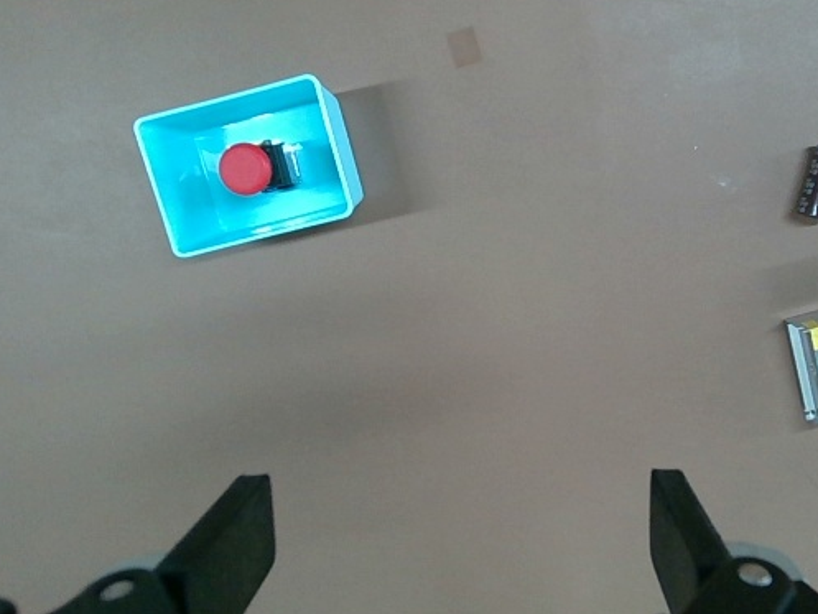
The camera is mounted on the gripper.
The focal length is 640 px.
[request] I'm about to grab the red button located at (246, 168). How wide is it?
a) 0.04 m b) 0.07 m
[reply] a)
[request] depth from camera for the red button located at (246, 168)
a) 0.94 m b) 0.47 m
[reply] b)
